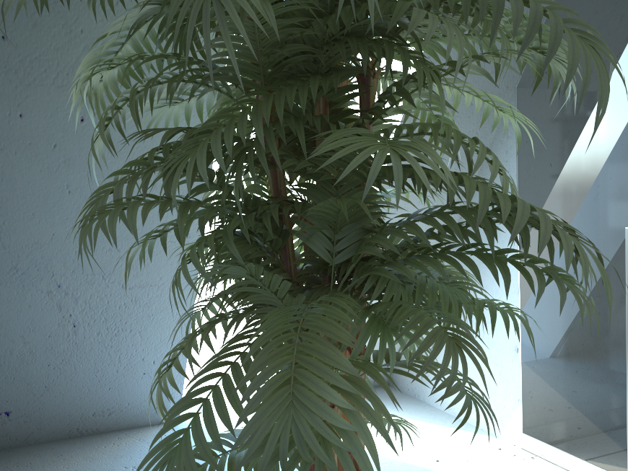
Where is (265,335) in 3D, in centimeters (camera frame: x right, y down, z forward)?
(-6, 13, 80)

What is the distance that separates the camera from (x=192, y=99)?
1.34m

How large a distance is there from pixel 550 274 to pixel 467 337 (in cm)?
16

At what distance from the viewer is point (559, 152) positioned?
2187mm

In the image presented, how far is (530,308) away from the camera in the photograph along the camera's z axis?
2.35 metres

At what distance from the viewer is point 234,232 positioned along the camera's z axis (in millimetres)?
1095

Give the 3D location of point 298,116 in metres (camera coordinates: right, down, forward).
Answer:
(-0.03, -0.21, 1.12)

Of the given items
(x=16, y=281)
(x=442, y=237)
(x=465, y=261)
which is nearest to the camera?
(x=465, y=261)

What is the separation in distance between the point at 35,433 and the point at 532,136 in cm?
230

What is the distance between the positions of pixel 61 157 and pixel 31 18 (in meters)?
0.42

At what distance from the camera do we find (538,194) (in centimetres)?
229

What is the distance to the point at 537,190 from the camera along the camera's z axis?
2291 millimetres

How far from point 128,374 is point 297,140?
182 cm

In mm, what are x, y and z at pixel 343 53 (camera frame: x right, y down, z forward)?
(44, -275, 971)

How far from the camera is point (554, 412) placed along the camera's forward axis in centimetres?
227

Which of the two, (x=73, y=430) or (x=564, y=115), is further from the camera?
(x=73, y=430)

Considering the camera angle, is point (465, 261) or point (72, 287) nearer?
point (465, 261)

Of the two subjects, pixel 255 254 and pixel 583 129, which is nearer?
pixel 255 254

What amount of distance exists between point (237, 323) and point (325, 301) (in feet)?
0.70

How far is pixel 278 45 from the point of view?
1053mm

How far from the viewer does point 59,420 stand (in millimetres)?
2650

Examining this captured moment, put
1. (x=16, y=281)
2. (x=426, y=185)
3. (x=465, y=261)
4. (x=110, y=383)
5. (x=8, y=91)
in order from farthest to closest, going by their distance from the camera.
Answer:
(x=110, y=383) → (x=16, y=281) → (x=8, y=91) → (x=465, y=261) → (x=426, y=185)

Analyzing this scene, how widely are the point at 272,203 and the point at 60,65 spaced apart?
1000mm
